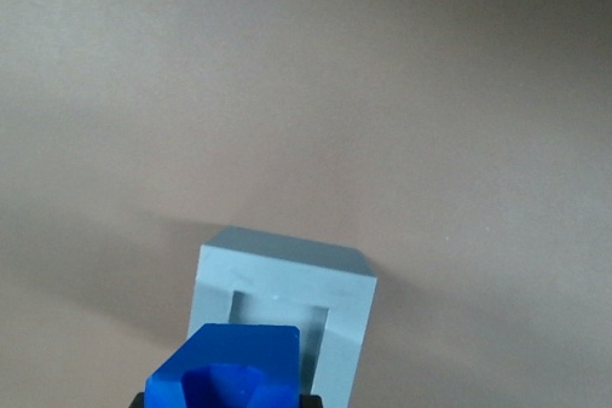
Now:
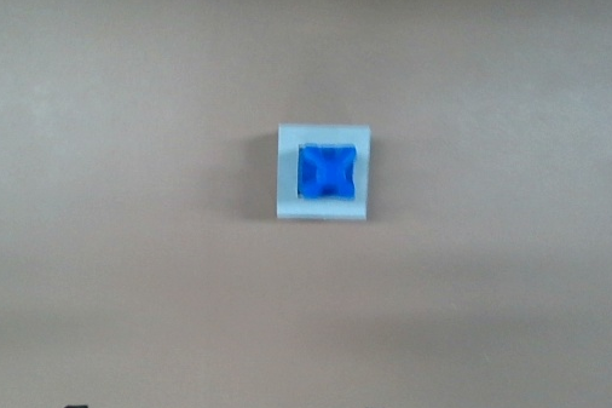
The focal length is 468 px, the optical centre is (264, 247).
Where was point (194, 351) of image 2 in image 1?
out of view
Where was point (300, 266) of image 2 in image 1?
out of view
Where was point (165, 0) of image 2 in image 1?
out of view
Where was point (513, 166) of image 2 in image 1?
[594, 401]
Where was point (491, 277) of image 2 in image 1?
out of view
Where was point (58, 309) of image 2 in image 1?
out of view
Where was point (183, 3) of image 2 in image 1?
out of view
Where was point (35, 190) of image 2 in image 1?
out of view
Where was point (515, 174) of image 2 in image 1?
out of view
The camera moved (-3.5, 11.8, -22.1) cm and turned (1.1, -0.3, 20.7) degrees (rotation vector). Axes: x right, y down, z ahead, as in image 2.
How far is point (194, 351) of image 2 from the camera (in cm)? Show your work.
In image 1: out of view, so can't triangulate
Depth ~ 57.6 cm
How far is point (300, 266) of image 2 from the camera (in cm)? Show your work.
In image 1: out of view, so can't triangulate
Depth ~ 55.7 cm
